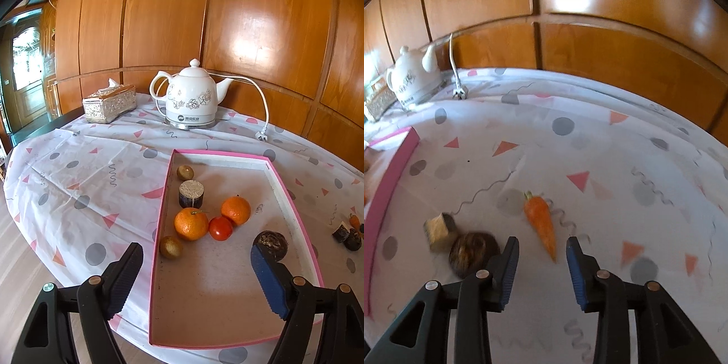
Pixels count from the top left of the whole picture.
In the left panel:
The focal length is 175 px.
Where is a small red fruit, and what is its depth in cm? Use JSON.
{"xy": [221, 228], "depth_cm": 20.2}
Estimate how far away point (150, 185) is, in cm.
28.2
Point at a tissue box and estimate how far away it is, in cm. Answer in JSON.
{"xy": [110, 103], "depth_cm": 44.3}
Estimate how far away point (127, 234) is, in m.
0.21
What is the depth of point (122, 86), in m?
0.48
